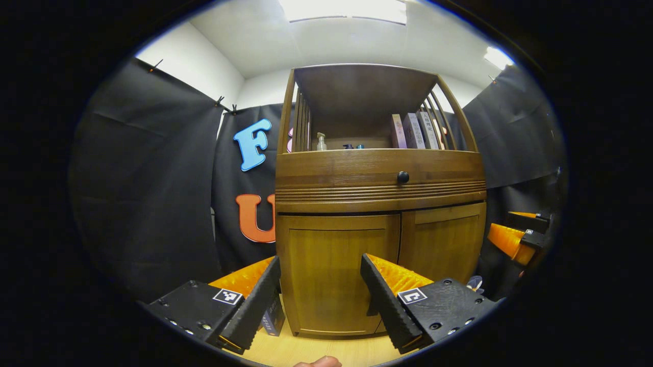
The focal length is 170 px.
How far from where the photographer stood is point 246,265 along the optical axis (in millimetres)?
764

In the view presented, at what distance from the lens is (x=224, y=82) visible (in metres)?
1.188

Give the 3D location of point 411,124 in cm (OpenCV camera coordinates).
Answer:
(34.6, -28.0, 54.9)

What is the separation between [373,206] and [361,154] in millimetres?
125

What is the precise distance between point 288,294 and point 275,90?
1907mm

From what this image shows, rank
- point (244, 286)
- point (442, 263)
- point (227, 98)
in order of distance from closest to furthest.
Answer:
1. point (244, 286)
2. point (442, 263)
3. point (227, 98)

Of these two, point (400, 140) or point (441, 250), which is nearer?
point (441, 250)

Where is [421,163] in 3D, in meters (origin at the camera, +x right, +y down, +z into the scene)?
(0.213, -0.057, 0.313)

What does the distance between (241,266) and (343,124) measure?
1072 millimetres

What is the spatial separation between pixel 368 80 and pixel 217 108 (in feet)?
2.947

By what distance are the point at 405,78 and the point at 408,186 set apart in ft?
1.764

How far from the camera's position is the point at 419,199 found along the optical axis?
299mm

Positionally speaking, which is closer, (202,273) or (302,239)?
(302,239)

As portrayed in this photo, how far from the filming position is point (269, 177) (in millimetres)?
820

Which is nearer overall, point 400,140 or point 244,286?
point 244,286

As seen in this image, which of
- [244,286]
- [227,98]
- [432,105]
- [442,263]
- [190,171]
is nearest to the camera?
[244,286]

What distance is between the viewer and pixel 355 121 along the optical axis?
76.4 centimetres

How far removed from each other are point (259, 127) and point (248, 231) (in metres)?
0.696

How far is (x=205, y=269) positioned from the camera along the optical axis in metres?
0.586

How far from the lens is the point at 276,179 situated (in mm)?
336

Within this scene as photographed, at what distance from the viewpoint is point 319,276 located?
1.011ft

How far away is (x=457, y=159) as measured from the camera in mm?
306

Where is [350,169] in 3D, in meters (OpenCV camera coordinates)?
(0.050, -0.036, 0.325)
